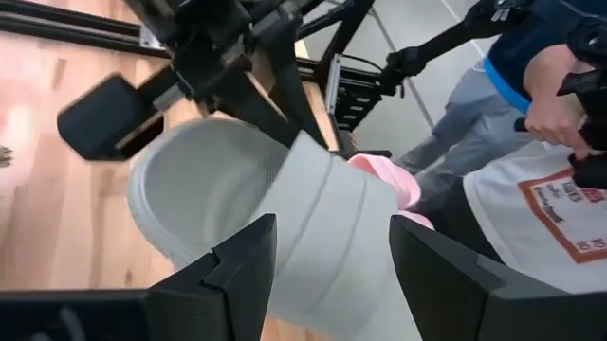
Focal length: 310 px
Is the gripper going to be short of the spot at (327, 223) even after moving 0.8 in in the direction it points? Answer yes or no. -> Yes.
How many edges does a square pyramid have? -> A square pyramid has eight edges.
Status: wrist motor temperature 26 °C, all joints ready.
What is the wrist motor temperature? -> The wrist motor temperature is 26 °C.
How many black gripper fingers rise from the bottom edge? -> Two fingers
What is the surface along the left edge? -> It is a light brown wooden surface.
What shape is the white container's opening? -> Round
